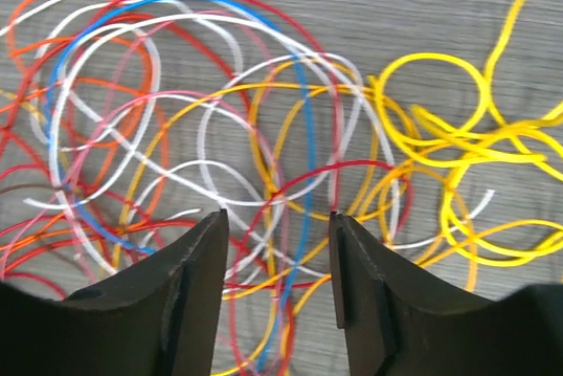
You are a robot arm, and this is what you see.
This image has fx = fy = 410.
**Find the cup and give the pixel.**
The camera can't see the cup from here.

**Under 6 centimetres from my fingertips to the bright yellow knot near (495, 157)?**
no

